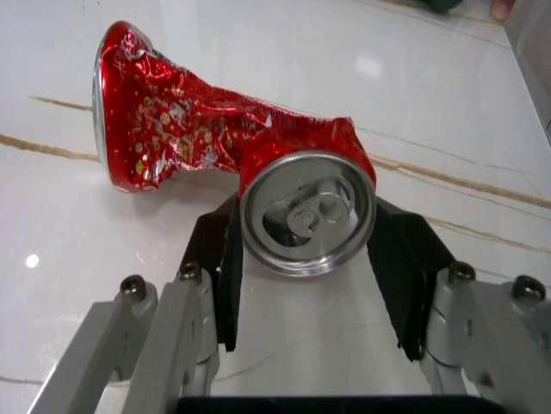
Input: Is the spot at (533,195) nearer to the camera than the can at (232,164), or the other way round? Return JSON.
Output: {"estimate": "can at (232,164)"}
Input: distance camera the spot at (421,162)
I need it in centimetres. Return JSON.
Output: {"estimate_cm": 16.8}
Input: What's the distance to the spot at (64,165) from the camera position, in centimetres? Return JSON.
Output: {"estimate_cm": 13.5}
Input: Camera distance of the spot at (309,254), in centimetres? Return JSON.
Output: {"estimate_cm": 11.7}
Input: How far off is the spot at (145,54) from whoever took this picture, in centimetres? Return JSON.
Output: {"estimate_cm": 10.9}
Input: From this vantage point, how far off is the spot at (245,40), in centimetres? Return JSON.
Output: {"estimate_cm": 21.0}
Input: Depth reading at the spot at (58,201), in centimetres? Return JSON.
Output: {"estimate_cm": 12.5}
